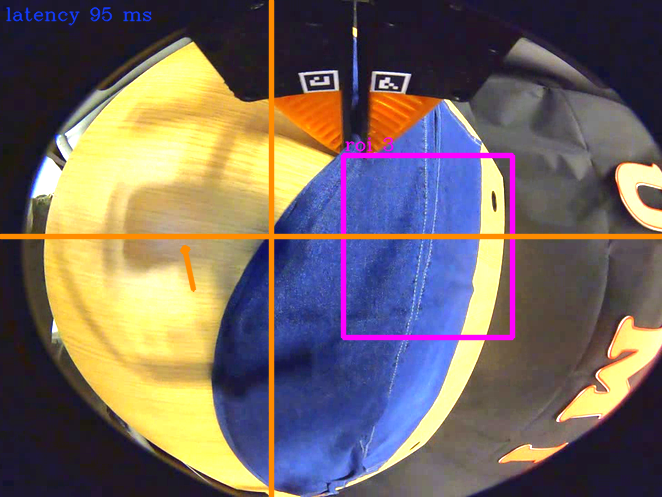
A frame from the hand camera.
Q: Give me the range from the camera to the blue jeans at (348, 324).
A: It's 14.2 cm away.
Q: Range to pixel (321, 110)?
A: Estimated at 8.2 cm.
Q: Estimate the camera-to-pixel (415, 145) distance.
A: 17.7 cm.
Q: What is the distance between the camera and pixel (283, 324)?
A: About 11.7 cm.
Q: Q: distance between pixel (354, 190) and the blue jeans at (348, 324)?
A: It's about 10.3 cm.
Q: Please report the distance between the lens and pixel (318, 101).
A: It's 7.5 cm away.
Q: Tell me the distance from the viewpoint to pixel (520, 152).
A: Close to 39.8 cm.
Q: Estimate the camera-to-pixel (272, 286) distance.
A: Roughly 11.6 cm.
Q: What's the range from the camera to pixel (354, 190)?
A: Pixel (354, 190) sits about 14.1 cm away.
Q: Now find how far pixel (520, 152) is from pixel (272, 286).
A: Roughly 72.2 cm in a straight line.
